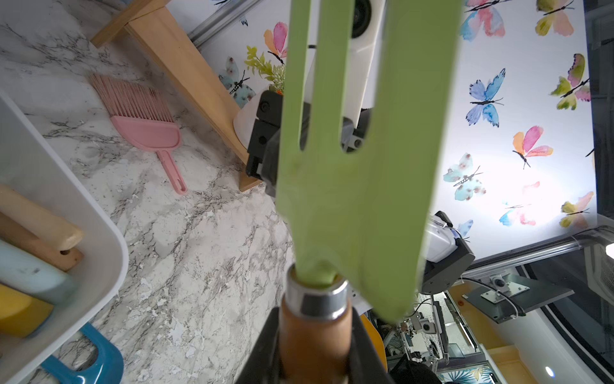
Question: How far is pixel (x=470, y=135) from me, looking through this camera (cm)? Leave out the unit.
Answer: 63.4

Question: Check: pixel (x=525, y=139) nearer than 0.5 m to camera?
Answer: no

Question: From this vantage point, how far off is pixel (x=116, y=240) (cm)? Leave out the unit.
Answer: 22.2

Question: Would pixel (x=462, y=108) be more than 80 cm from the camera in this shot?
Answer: no

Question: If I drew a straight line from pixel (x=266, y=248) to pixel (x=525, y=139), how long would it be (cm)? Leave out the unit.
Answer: 80.7

